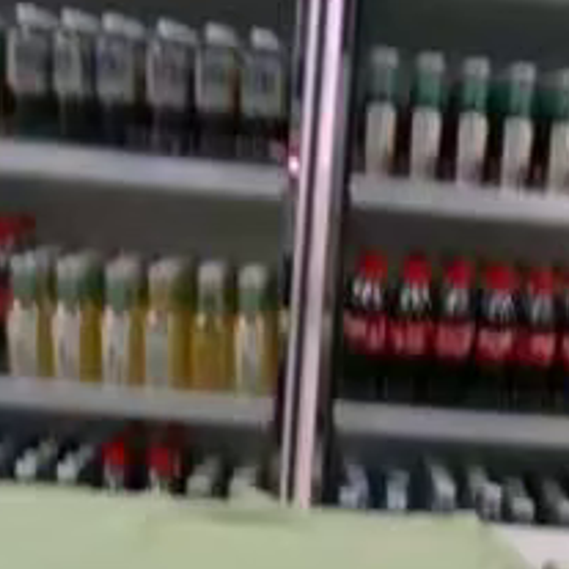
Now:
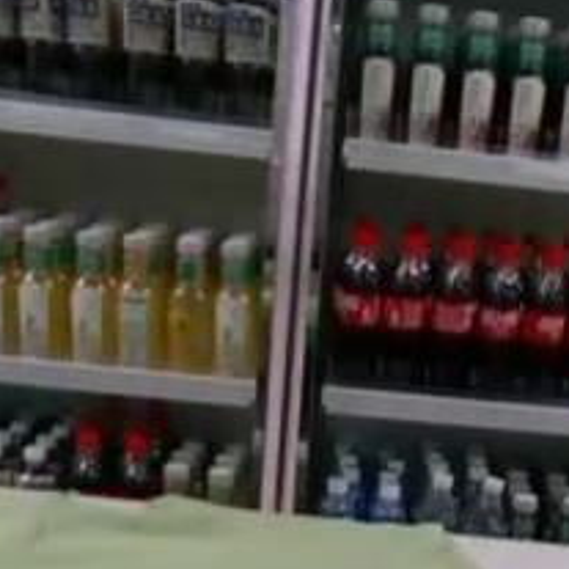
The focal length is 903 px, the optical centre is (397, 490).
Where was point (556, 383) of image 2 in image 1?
[549, 398]
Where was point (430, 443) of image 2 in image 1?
[432, 457]
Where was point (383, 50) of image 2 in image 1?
[384, 96]
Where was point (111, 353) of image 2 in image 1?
[137, 377]
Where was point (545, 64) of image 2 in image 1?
[533, 106]
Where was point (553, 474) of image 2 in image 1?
[548, 481]
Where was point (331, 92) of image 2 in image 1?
[337, 135]
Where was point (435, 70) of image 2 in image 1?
[433, 113]
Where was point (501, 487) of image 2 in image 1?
[500, 495]
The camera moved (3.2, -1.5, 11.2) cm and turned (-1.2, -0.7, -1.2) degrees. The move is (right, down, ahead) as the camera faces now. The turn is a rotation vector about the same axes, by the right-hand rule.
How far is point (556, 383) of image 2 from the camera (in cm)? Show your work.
Match in image 1: (549, 398)
Lens distortion: small
Without the rotation = (549, 398) rotated by (1.2, 0.7, 1.2) degrees = (563, 382)
Parallax in x = 563 - 556 = 7 px, too small to triangulate
Estimated depth ≈ 140.6 cm
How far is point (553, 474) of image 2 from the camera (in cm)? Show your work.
Match in image 1: (548, 481)
Lens distortion: small
Without the rotation = (548, 481) rotated by (1.2, 0.7, 1.2) degrees = (560, 465)
Parallax in y = 465 - 474 = -9 px, too small to triangulate
Estimated depth ≈ 157.5 cm
